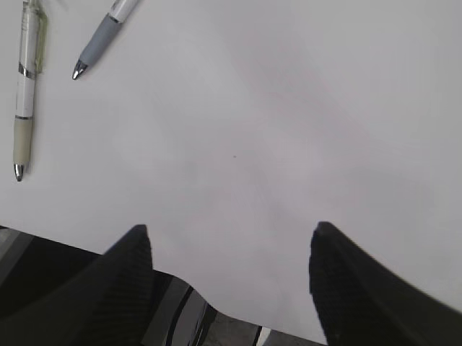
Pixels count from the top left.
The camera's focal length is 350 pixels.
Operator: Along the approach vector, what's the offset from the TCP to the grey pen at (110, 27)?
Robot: 170mm
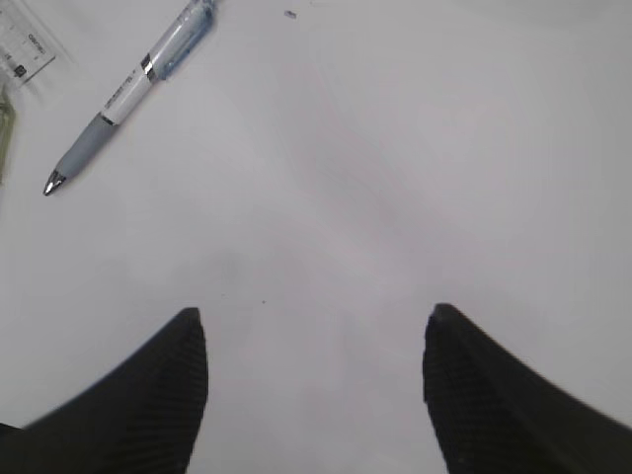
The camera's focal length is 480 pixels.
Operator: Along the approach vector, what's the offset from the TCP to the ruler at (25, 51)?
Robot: 180mm
